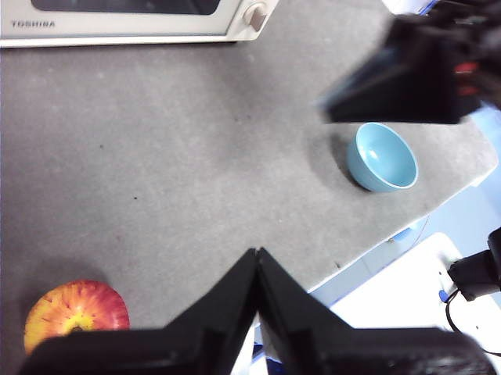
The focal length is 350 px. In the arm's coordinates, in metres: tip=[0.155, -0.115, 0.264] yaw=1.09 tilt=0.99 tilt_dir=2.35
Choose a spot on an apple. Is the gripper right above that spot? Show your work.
Apple: pixel (76, 312)
Where the gripper would land: (137, 359)
Error right in the picture ~ -0.059 m
Error up in the picture ~ 0.022 m
Picture right, in the arm's axes = (cos(yaw), sin(yaw)) = (cos(1.09), sin(1.09)) = (0.462, 0.887)
Picture up, in the arm's axes = (-sin(yaw), cos(yaw)) = (-0.887, 0.462)
Move = error right * picture right + error up * picture up = -0.059 * (0.462, 0.887) + 0.022 * (-0.887, 0.462) = (-0.047, -0.042) m
Target = tip + move = (0.155, -0.115) + (-0.047, -0.042) = (0.108, -0.157) m
Length of the move = sqrt((-0.047)**2 + (-0.042)**2) = 0.063 m
Lined up (within 0.02 m)? 0.063 >= 0.02, so no
